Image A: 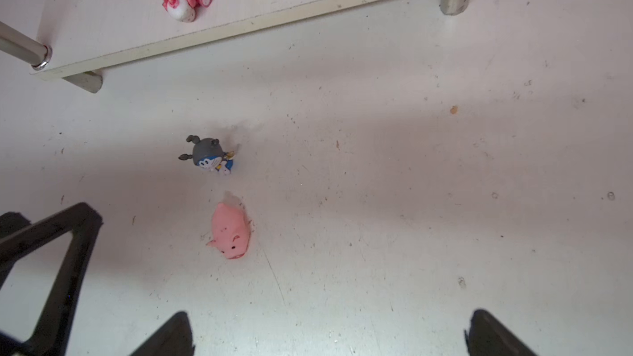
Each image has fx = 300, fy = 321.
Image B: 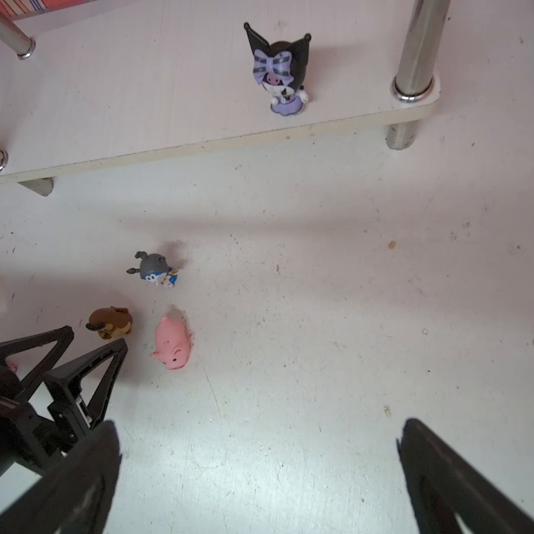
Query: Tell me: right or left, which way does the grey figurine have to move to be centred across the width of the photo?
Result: right
